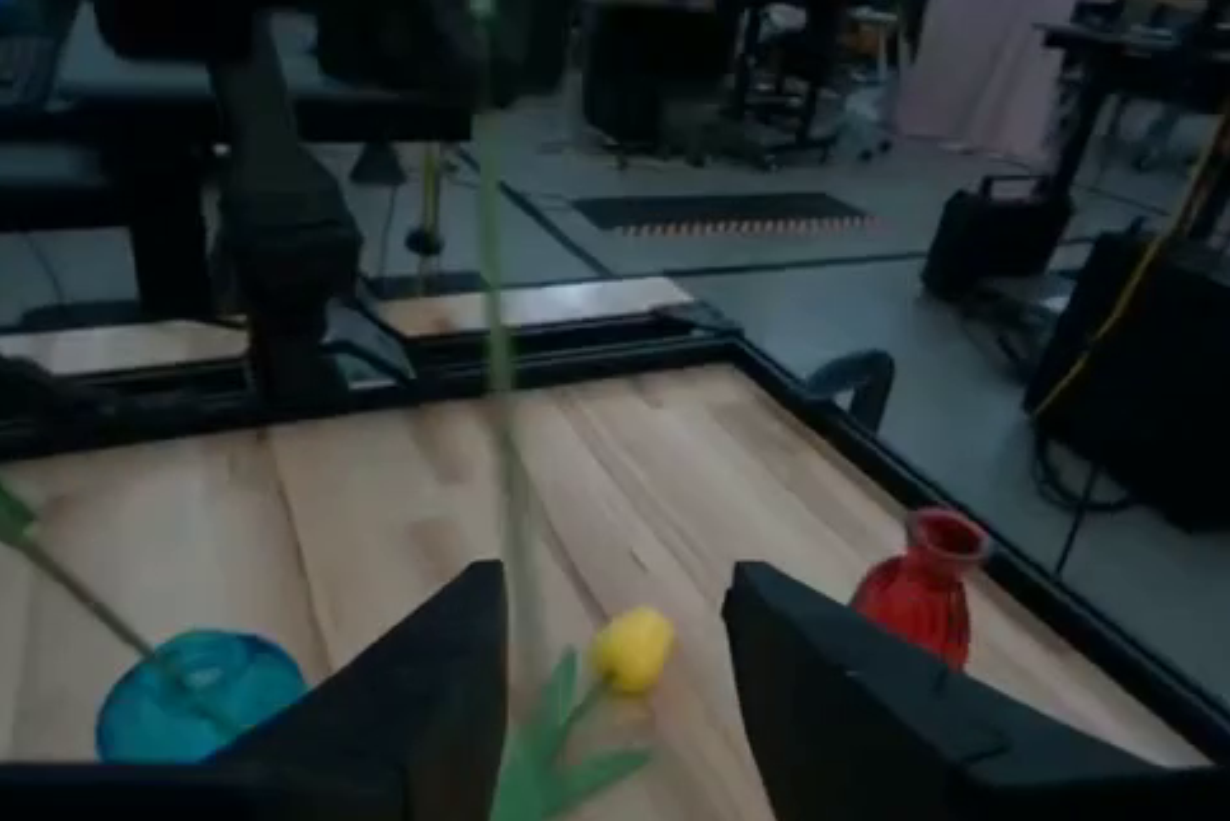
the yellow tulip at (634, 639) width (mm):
34
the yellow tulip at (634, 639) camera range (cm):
40.2
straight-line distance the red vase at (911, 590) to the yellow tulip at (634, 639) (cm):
12.8
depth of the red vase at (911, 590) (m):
0.368
